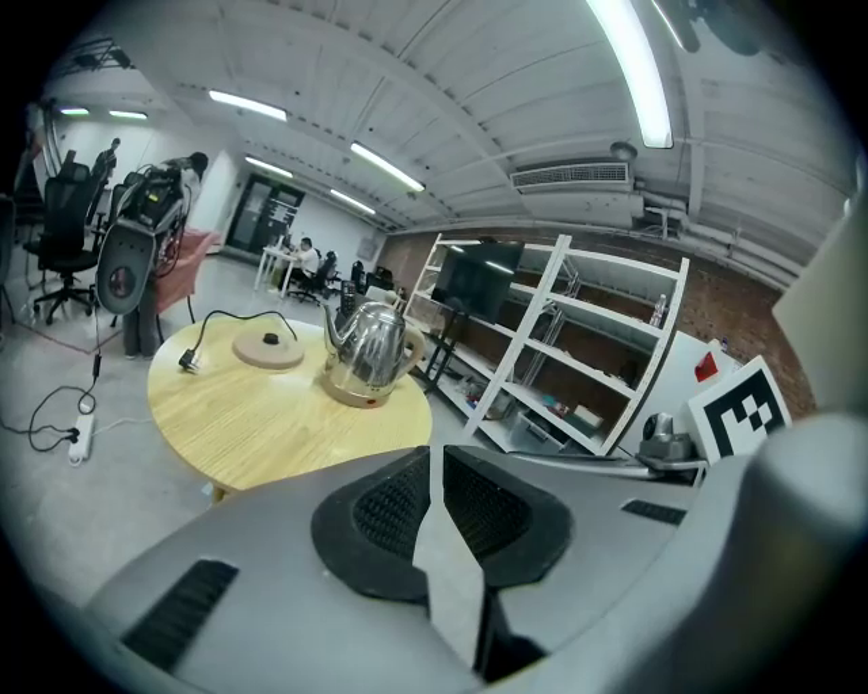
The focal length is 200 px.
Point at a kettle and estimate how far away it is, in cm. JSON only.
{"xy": [366, 362], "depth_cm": 36.7}
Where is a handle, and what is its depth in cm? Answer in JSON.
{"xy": [414, 336], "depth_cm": 45.9}
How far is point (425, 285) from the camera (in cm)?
338.9
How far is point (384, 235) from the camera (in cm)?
554.1
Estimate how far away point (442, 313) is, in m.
3.476
